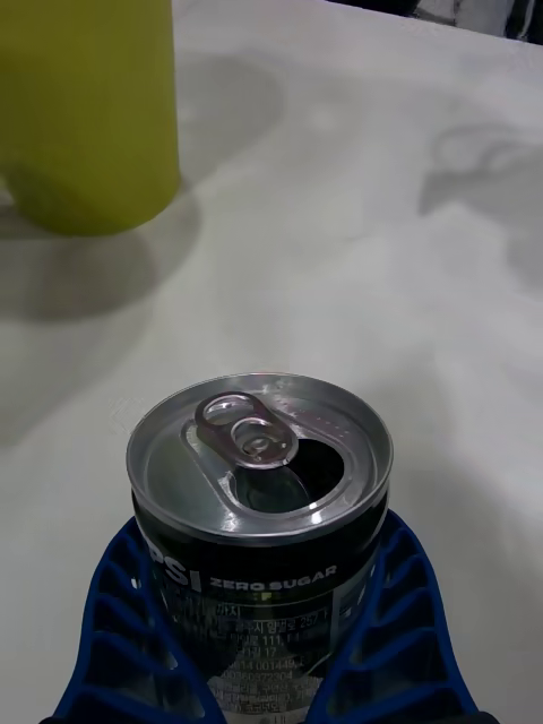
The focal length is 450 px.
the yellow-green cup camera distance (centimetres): 32.4
